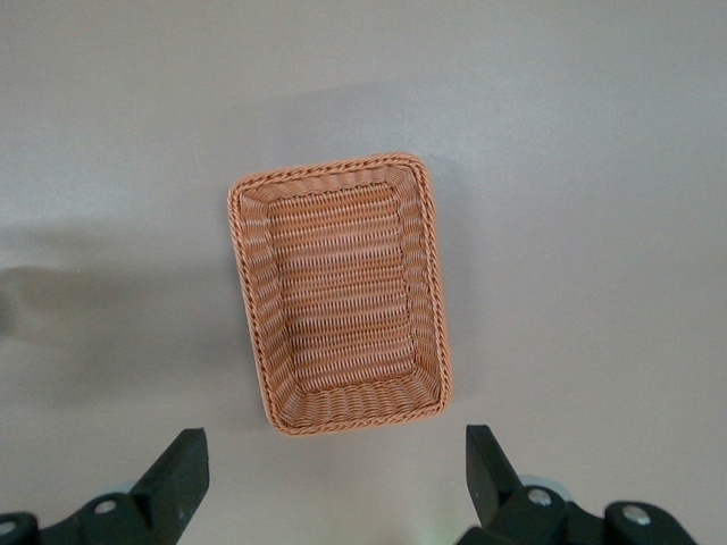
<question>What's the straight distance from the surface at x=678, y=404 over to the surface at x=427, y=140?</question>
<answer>Close to 53.1 cm.</answer>
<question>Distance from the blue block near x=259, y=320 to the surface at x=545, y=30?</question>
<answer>I can't find the blue block in this picture.</answer>
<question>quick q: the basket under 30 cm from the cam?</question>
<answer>Nope.</answer>
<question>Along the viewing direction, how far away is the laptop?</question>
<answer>I can't answer that: there isn't a laptop in the photo.</answer>
